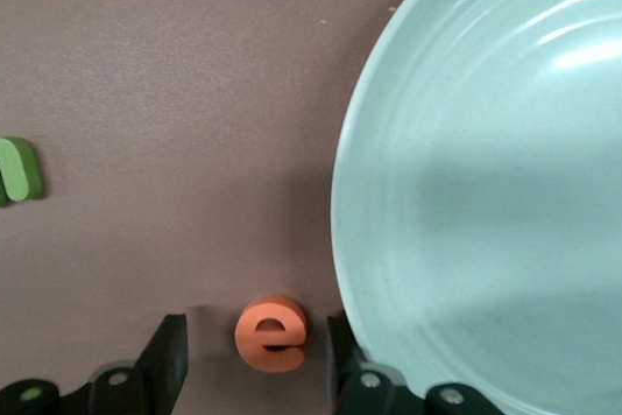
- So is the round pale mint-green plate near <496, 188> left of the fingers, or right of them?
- From what I can see, right.
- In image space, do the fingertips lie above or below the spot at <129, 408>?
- The fingertips appear above the spot at <129, 408> in the shot.
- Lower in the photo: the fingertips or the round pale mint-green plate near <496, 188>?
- In the photo, the fingertips appear lower than the round pale mint-green plate near <496, 188>.
